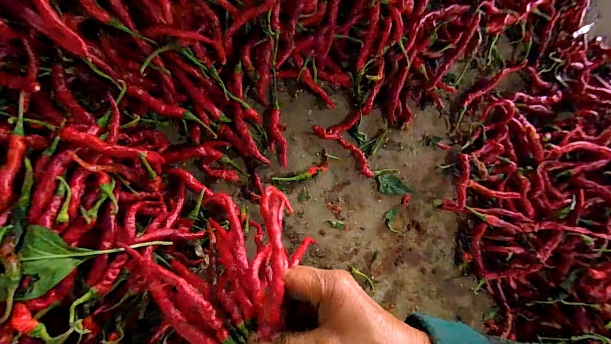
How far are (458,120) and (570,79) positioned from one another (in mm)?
216

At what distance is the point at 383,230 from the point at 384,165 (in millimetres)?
96

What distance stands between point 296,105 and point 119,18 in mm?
223

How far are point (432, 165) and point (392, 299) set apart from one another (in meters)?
0.211

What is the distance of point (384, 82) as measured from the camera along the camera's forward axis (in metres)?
0.430

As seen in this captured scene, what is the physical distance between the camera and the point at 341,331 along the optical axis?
8.02 inches

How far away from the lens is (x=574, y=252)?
428mm

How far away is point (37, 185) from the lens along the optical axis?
275 mm

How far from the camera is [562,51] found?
475mm

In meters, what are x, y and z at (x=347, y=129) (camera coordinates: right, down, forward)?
(0.061, -0.061, 0.422)

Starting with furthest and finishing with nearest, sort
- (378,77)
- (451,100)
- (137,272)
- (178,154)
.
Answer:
(451,100) > (378,77) > (178,154) > (137,272)

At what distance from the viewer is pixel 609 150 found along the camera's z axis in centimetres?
43.5

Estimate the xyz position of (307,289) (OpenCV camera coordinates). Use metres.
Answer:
(0.001, 0.089, 0.220)

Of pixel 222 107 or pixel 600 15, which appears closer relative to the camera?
pixel 222 107

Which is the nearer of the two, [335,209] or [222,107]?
[222,107]

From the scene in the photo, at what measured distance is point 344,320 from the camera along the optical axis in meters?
0.206

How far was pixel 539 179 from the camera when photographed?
0.439 metres

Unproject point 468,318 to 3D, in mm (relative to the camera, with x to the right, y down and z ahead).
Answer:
(252, 227, 450)

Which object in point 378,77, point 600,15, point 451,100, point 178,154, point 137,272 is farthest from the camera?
point 600,15

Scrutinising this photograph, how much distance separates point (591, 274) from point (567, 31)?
0.379 m

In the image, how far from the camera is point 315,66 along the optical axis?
40.2 centimetres

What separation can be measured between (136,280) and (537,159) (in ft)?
1.851
